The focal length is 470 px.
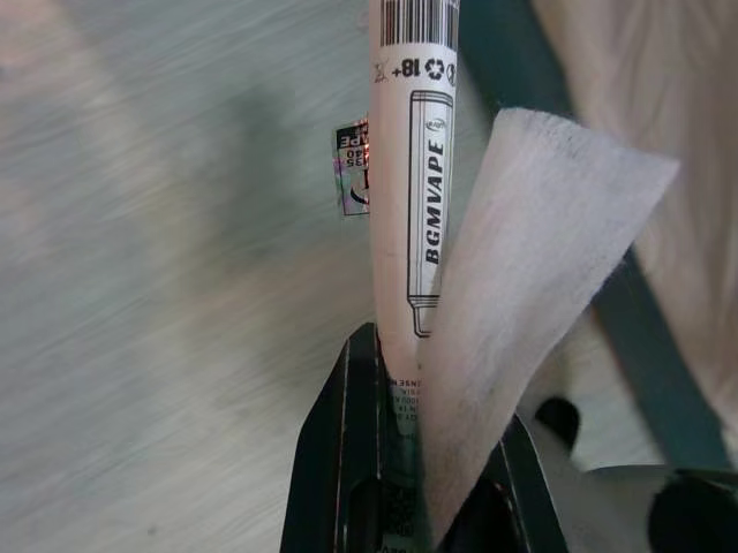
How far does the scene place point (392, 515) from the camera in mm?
74

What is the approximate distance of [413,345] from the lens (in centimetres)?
7.6

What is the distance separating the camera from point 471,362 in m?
0.069

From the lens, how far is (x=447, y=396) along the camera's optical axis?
0.070 metres

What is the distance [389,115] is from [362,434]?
0.162 ft

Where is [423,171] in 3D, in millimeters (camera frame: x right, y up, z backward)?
(8, 17, -75)

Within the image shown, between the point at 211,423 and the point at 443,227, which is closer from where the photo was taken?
the point at 443,227

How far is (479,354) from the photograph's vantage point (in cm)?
6.9

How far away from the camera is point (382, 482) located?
6.3cm

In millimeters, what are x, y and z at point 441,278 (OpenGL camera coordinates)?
(11, 0, -76)

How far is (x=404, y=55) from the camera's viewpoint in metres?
0.074

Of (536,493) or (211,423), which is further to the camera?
(211,423)

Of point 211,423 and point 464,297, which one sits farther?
point 211,423

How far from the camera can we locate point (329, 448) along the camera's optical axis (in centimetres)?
6.7

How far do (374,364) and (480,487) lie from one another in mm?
24

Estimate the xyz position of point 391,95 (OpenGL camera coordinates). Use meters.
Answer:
(0.003, 0.029, -0.075)

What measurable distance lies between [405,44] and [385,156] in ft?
0.058

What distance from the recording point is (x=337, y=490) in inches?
2.48
